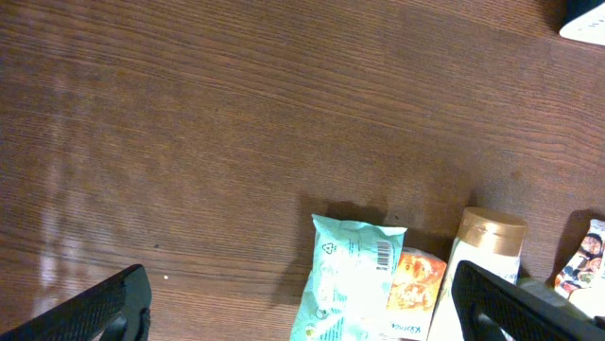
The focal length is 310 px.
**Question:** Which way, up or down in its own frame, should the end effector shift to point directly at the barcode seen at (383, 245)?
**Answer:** Down

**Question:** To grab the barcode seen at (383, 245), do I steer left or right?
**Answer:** Right

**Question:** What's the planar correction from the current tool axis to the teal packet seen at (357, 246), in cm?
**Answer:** Right: 4.4 cm, down: 9.1 cm

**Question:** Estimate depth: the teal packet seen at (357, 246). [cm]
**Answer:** 24.7 cm

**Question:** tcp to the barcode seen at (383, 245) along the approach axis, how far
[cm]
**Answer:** 13.0 cm

